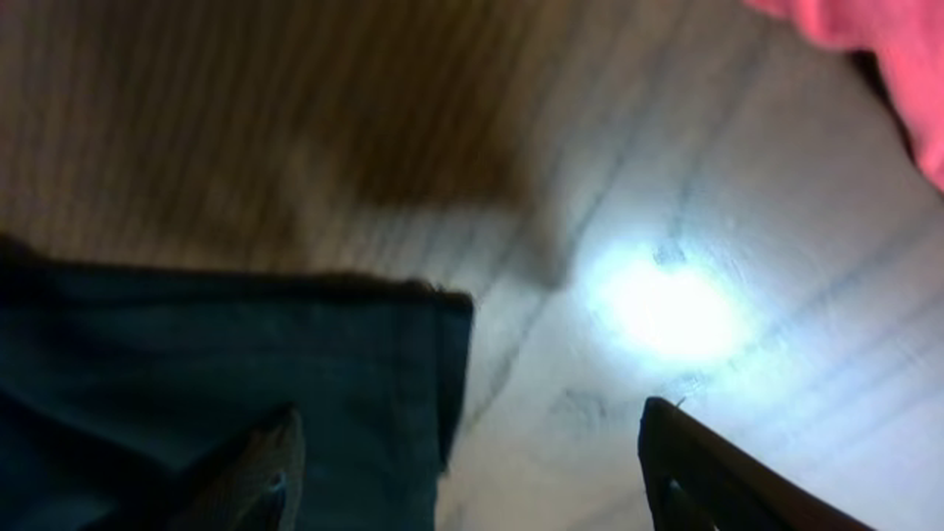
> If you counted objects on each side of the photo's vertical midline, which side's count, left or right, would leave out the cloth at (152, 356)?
right
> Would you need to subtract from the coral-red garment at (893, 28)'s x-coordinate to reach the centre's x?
yes
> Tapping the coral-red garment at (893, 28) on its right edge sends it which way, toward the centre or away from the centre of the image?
toward the centre
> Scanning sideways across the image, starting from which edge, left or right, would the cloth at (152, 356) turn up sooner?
left
